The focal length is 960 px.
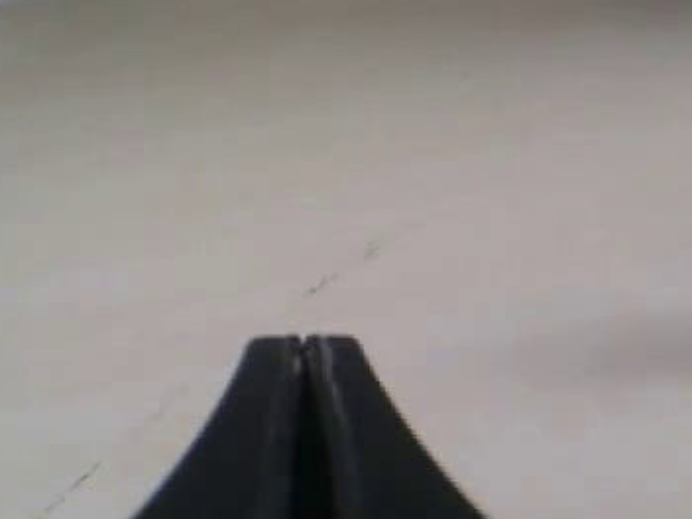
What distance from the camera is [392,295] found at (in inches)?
14.86

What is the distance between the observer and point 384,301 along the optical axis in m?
0.376

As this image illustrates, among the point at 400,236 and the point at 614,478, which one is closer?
the point at 614,478

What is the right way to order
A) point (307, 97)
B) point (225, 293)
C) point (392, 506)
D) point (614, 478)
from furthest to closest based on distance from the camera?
1. point (307, 97)
2. point (225, 293)
3. point (614, 478)
4. point (392, 506)

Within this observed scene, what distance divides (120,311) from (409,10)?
9.74 inches

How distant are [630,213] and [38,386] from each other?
24.0 centimetres

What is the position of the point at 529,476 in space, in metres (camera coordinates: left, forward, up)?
(-0.056, 0.309, -0.065)

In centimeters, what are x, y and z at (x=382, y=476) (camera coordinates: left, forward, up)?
(-0.3, 8.6, -1.8)

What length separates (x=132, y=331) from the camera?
0.394 m

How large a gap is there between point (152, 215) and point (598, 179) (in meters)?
0.200

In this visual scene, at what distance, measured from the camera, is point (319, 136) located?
46.5 cm

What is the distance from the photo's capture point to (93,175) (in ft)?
1.589

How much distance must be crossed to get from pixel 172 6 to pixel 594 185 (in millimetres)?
327

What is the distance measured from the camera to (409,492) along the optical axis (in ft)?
0.276

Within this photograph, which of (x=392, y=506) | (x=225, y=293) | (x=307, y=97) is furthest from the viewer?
(x=307, y=97)

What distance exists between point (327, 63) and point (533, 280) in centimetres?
20.2

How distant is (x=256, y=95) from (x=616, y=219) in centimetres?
20.9

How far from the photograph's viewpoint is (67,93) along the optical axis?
554 millimetres

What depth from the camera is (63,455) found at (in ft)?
1.163

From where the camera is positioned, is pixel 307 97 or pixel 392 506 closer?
pixel 392 506

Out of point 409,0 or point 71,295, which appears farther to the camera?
point 409,0

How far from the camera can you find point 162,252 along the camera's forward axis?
426 mm

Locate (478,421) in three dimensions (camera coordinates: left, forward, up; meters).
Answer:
(-0.043, 0.327, -0.052)
